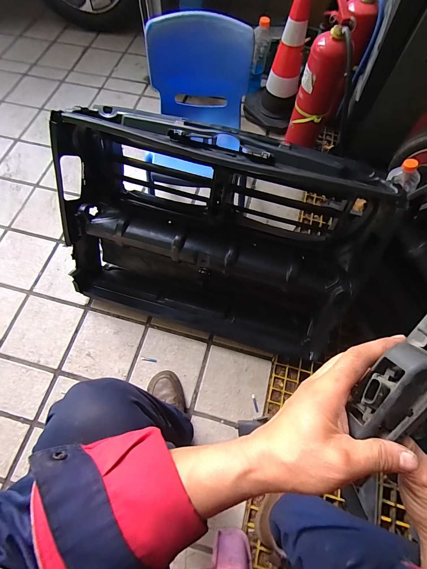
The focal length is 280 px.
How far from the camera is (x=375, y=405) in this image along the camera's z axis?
241 mm

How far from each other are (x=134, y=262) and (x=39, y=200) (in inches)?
19.87

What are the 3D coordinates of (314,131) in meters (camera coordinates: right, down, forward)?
(0.382, -0.582, 1.066)

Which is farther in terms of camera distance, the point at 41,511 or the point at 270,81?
the point at 270,81

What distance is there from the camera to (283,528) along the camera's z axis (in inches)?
22.63

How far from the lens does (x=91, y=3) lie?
1.456 m

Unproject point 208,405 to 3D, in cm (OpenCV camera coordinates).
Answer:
(-1.5, 36.0, 83.7)

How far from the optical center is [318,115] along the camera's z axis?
1.026 metres

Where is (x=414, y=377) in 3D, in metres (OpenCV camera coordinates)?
(0.165, 0.076, 0.230)

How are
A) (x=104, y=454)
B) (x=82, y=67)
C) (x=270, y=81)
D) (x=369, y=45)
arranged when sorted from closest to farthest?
(x=104, y=454), (x=369, y=45), (x=270, y=81), (x=82, y=67)

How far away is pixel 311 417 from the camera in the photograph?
9.46 inches

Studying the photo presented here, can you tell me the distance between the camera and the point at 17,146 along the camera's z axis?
1.189 metres

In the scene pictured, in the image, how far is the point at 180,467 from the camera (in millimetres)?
254

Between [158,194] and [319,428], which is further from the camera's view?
[158,194]

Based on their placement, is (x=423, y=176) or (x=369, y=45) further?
(x=369, y=45)

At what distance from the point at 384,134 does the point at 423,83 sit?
173mm

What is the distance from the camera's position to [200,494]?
0.784 feet

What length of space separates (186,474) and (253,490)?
0.058 meters

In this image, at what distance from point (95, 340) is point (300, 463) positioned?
0.816 meters

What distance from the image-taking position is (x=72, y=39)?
5.123ft

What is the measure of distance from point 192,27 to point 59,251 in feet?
2.601

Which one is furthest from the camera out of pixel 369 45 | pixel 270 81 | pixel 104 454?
pixel 270 81

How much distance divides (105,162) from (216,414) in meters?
0.823
